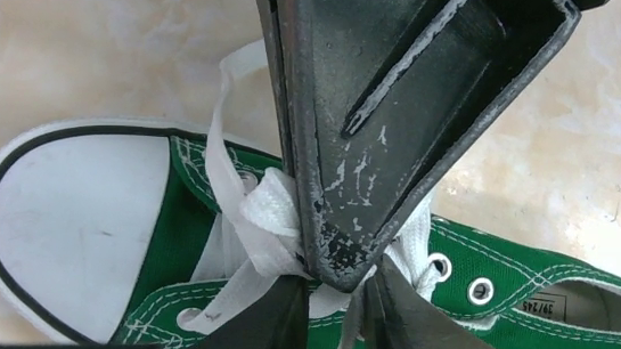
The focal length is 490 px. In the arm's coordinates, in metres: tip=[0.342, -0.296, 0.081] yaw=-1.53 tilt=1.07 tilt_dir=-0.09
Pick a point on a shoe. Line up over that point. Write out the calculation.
Shoe: at (111, 233)
Where the gripper would land: (307, 274)
Gap right in the image ≈ -0.070 m
Gap up in the image ≈ 0.010 m
Image right, in the arm's axes = (cos(yaw), sin(yaw)) = (cos(-1.53), sin(-1.53)) = (0.041, -0.999)
Image up, in the arm's axes = (-sin(yaw), cos(yaw)) = (0.999, 0.041)
Move = gap right × image right + gap up × image up = -0.070 × (0.041, -0.999) + 0.010 × (0.999, 0.041) = (0.007, 0.070) m
Goal = tip + move = (0.342, -0.296) + (0.007, 0.070) = (0.349, -0.226) m
Distance to move = √(0.007² + 0.070²) = 0.070 m
Lined up already (within 0.02 m)? 0.070 ≥ 0.02, so no
